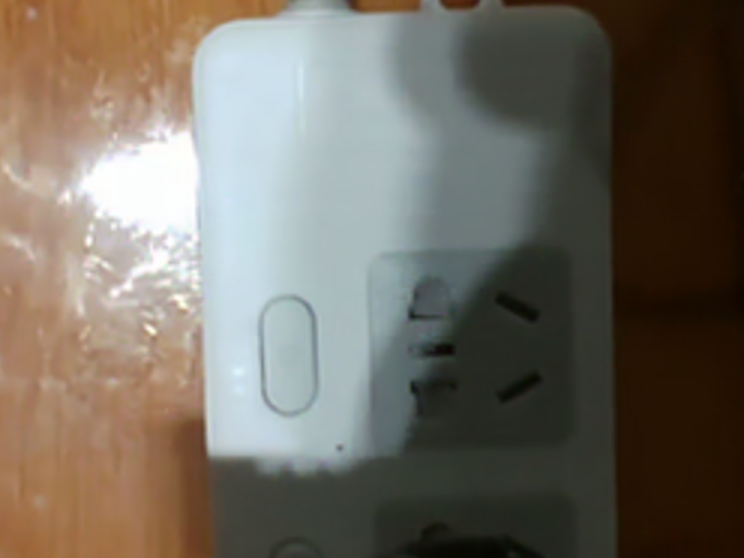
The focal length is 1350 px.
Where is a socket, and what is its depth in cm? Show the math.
Location: (469, 307)
Edges: (374, 354), (572, 346)
Size in the image = sqrt((572 - 374)**2 + (354 - 346)**2) = 198 px
Real size ~ 3.3 cm
Distance = focal length * real size / size in the image = 1350 * 3.3 / 198 = 22.5 cm
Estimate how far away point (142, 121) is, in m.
0.26
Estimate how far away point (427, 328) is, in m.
0.23
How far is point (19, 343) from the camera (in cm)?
26.3
